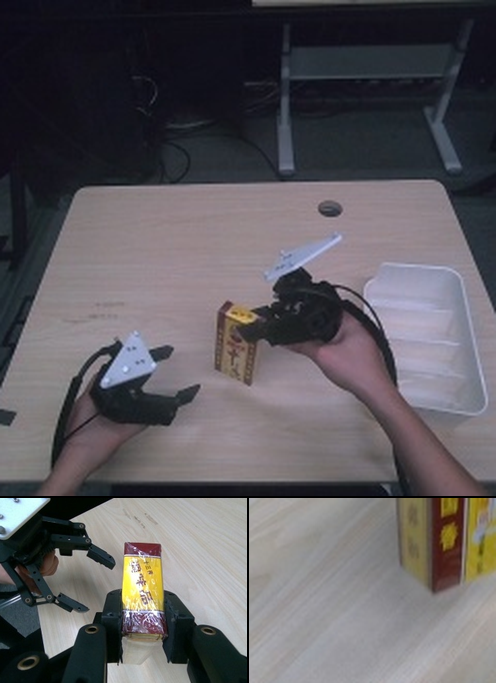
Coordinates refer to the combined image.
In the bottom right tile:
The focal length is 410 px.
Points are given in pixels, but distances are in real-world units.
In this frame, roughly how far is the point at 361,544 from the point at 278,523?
54mm

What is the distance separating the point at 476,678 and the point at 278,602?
0.334 feet

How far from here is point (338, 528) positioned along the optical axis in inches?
9.62

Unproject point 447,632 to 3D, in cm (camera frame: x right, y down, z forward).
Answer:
(3.5, 2.0, 19.2)

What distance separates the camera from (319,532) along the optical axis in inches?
9.52

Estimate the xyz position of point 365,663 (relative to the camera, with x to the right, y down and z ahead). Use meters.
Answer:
(-0.004, 0.033, 0.181)

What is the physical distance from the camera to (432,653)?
0.605 feet

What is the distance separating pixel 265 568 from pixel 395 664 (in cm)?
9.2

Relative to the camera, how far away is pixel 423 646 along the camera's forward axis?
0.187m

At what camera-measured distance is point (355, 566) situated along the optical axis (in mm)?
222

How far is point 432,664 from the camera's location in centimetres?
18.0

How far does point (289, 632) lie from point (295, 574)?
0.128 ft

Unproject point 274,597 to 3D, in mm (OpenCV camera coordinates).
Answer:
(-50, 4, 208)

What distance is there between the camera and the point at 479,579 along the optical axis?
21.5 centimetres

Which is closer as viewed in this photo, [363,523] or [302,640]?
[302,640]

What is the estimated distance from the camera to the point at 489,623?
0.196 meters

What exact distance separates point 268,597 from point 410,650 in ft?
0.253

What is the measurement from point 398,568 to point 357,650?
0.056m

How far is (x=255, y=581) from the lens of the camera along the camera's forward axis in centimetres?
21.5
